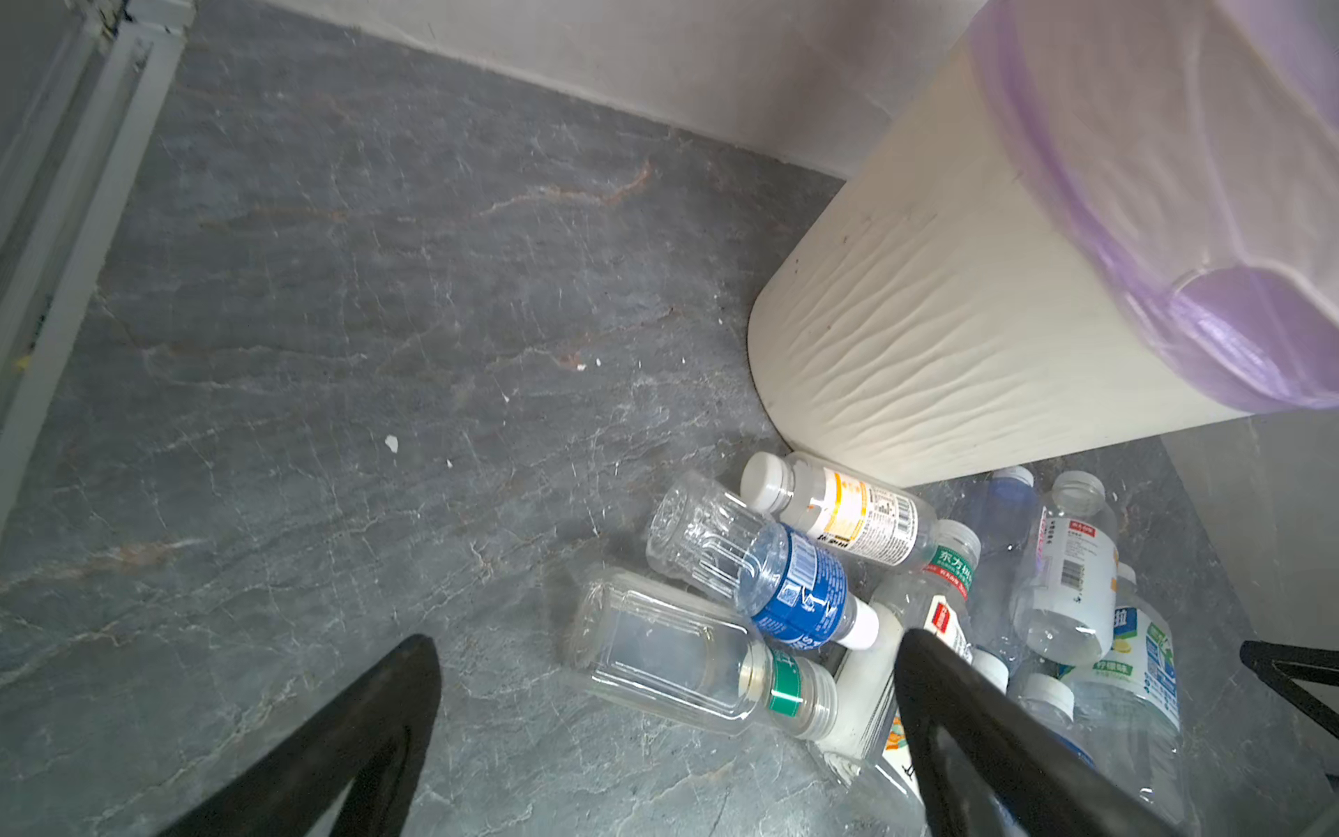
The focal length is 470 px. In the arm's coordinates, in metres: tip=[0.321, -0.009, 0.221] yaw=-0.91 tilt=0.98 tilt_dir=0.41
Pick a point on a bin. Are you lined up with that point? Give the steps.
Bin: pixel (942, 348)
Spot straight below the gripper: (535, 656)
Gap right in the image ≈ 0.183 m
Gap up in the image ≈ 0.140 m
Image right, in the arm's axes = (cos(yaw), sin(yaw)) = (cos(-0.91), sin(-0.91)) = (0.614, -0.790)
Image up, in the arm's axes = (-sin(yaw), cos(yaw)) = (0.790, 0.614)
Move = gap right · image right + gap up · image up = 0.183 · (0.614, -0.790) + 0.140 · (0.790, 0.614) = (0.223, -0.059) m
Target = tip + move = (0.321, -0.009) + (0.223, -0.059) = (0.544, -0.068) m
Length of the move = √(0.223² + (-0.059)²) = 0.231 m
Lined up (within 0.02 m)? 0.231 ≥ 0.02, so no
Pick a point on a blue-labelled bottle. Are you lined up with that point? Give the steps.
Blue-labelled bottle: pixel (790, 586)
Spot straight below the gripper: (535, 656)
Gap right in the image ≈ 0.138 m
Gap up in the image ≈ 0.034 m
Image right, in the arm's axes = (cos(yaw), sin(yaw)) = (cos(-0.91), sin(-0.91)) = (0.614, -0.790)
Image up, in the arm's axes = (-sin(yaw), cos(yaw)) = (0.790, 0.614)
Move = gap right · image right + gap up · image up = 0.138 · (0.614, -0.790) + 0.034 · (0.790, 0.614) = (0.112, -0.088) m
Target = tip + move = (0.321, -0.009) + (0.112, -0.088) = (0.433, -0.097) m
Length of the move = √(0.112² + (-0.088)²) = 0.142 m
Lined up (within 0.02 m)? 0.142 ≥ 0.02, so no
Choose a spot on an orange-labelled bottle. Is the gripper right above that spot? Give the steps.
Orange-labelled bottle: pixel (841, 515)
Spot straight below the gripper: (535, 656)
Gap right in the image ≈ 0.192 m
Gap up in the image ≈ 0.081 m
Image right, in the arm's axes = (cos(yaw), sin(yaw)) = (cos(-0.91), sin(-0.91)) = (0.614, -0.790)
Image up, in the arm's axes = (-sin(yaw), cos(yaw)) = (0.790, 0.614)
Move = gap right · image right + gap up · image up = 0.192 · (0.614, -0.790) + 0.081 · (0.790, 0.614) = (0.182, -0.102) m
Target = tip + move = (0.321, -0.009) + (0.182, -0.102) = (0.503, -0.111) m
Length of the move = √(0.182² + (-0.102)²) = 0.209 m
Lined up (within 0.02 m)? 0.209 ≥ 0.02, so no
